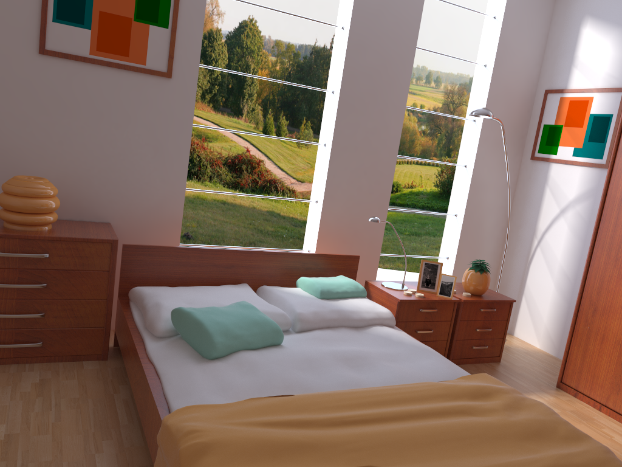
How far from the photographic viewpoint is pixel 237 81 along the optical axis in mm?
5177

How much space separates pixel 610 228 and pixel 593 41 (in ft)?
4.83

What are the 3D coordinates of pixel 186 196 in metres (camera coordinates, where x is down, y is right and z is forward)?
(-0.36, -1.21, 5.20)

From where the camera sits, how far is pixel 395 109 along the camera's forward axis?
357 cm

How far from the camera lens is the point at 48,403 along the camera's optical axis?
2229 millimetres

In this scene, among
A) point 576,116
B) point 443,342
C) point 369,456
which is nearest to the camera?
point 369,456

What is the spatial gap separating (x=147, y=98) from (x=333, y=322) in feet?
5.08

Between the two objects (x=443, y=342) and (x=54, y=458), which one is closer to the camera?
(x=54, y=458)

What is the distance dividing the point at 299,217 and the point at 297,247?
1.05 ft

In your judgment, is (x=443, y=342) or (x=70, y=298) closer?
(x=70, y=298)

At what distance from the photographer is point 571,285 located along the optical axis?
3.70 m

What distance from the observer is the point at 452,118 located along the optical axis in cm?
574

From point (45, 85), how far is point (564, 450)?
109 inches

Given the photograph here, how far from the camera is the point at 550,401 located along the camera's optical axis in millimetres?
3007

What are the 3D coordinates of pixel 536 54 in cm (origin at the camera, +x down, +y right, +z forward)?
(-132, 167, 399)

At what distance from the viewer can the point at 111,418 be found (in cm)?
219

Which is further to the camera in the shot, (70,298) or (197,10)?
(197,10)

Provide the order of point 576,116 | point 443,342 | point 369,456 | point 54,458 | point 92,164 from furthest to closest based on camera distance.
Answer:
point 576,116 → point 443,342 → point 92,164 → point 54,458 → point 369,456

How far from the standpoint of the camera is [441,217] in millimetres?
5925

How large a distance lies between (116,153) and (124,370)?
114cm

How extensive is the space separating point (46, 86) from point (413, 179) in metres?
3.98

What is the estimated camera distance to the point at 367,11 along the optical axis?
11.0ft

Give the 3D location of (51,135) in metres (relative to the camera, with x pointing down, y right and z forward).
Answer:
(-0.50, -1.32, 2.74)
